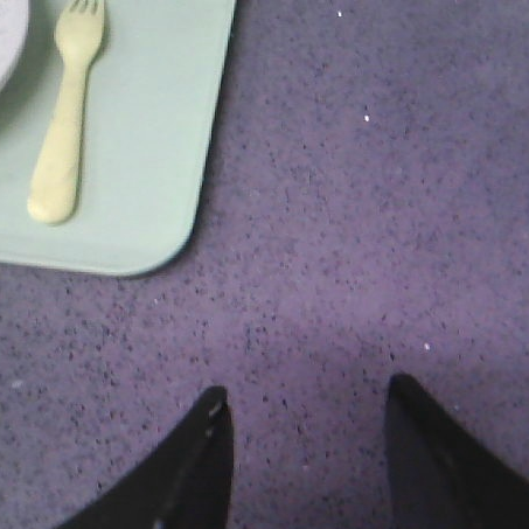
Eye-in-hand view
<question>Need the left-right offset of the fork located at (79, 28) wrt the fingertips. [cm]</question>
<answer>left: 13.6</answer>
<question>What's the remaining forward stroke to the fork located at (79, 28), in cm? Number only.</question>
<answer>26.7</answer>
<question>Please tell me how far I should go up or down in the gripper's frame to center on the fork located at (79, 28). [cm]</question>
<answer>up: 8.2</answer>
